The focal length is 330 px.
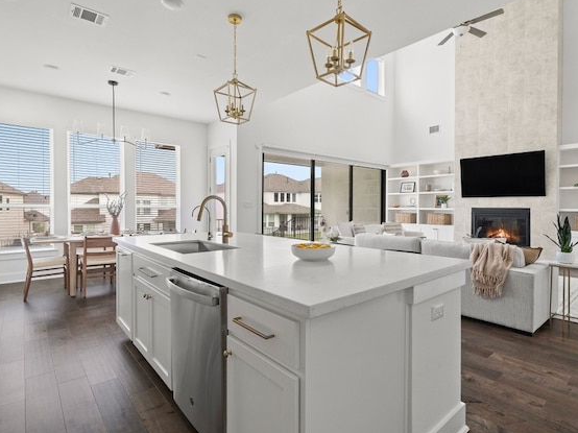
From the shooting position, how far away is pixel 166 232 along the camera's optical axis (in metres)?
6.51

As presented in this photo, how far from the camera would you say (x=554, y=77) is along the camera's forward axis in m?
5.92

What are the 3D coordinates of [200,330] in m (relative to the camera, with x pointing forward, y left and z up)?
(1.60, 0.41, -0.53)

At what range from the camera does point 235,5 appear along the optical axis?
2715mm

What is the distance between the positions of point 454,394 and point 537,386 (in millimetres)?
894

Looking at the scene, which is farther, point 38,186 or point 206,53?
point 38,186

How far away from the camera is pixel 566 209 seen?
5.98m

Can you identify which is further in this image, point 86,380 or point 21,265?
point 21,265

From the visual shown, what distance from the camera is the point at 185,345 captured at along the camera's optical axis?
5.77ft

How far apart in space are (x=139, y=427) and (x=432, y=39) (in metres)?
9.81

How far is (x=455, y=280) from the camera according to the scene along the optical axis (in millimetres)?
1604

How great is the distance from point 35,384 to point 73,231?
404 cm

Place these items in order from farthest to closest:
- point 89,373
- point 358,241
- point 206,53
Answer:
point 358,241 → point 206,53 → point 89,373

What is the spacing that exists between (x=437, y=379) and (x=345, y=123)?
6917 millimetres

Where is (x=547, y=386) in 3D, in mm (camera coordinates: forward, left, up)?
(2097, -1673, -1097)

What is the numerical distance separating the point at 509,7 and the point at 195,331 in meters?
8.47

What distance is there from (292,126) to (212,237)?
4.41 metres

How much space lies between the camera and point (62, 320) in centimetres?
350

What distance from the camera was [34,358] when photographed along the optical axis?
106 inches

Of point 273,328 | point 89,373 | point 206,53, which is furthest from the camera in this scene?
point 206,53

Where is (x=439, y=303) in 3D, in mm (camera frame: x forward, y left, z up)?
(1540, -715, -407)

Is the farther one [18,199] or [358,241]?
[18,199]

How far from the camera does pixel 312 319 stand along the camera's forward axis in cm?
106
